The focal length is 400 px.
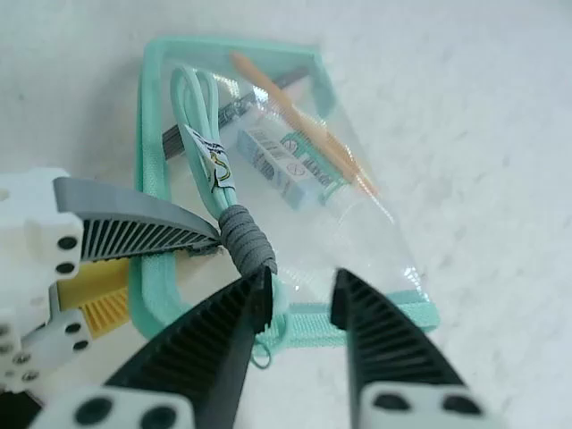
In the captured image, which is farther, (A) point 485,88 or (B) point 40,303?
(A) point 485,88

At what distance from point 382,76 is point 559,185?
15.8 centimetres

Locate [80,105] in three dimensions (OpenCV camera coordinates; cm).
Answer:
(-15.0, -7.7, 28.4)

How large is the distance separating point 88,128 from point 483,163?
28.8 cm

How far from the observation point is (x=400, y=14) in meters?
0.31

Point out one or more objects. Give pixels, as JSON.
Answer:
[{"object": "wooden pencil", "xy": [304, 126]}, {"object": "white eraser", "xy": [280, 162]}, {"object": "dark pen", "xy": [222, 113]}, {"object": "grey-wrapped mint cord", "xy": [248, 239]}]

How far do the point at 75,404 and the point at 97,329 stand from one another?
0.10 m

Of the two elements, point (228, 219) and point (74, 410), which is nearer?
point (74, 410)

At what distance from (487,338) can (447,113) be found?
6.67 inches

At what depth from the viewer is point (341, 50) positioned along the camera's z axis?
0.30 m

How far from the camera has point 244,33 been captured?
0.983ft

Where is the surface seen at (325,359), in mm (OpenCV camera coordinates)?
(22, 102, 285)

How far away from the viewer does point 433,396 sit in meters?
0.08

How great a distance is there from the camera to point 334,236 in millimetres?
272

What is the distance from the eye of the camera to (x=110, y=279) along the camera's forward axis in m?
0.16

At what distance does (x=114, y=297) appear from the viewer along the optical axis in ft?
0.53

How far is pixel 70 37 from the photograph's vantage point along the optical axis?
0.945ft
